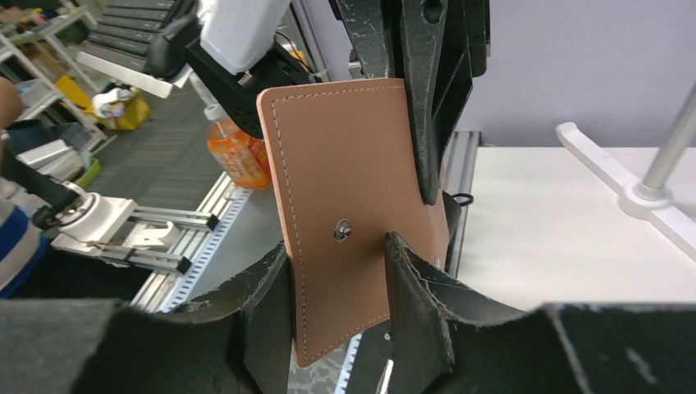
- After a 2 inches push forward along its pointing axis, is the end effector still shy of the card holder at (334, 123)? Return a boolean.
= False
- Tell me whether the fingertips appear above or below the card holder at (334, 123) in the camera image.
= Below
